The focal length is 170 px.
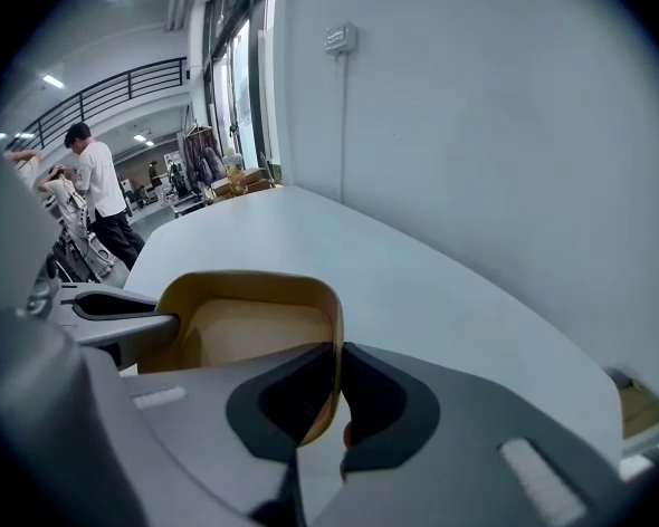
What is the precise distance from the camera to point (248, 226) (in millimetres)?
426

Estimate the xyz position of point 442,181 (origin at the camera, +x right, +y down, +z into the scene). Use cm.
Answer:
(24.7, -18.1, 30.2)

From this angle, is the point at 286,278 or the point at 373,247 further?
the point at 373,247

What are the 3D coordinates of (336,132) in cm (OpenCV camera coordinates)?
(1.8, -40.7, 44.4)

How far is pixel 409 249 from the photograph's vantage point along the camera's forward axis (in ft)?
1.04

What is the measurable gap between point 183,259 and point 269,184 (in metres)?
0.64

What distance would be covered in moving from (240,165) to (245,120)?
1.54m

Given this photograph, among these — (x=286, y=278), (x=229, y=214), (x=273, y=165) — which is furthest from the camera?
(x=273, y=165)

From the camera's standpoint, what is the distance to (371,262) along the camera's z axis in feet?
0.96

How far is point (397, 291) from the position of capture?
239mm

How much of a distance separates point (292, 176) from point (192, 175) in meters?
3.08

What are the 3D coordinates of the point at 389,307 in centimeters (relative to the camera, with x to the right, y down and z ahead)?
(8.2, 6.1, 22.0)

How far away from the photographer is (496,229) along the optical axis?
25.3 centimetres

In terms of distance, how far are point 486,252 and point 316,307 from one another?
0.39 m

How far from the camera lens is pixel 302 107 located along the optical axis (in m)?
0.48

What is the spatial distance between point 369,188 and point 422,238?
212mm

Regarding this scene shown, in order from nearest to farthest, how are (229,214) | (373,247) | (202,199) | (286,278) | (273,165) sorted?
(286,278), (373,247), (229,214), (273,165), (202,199)

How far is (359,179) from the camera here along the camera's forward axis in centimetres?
47.3

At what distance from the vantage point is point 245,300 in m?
0.16

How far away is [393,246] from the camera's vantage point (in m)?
0.33

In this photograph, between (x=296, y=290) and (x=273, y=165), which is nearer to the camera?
(x=296, y=290)

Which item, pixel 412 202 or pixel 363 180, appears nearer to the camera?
pixel 412 202

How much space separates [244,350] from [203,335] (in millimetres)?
51
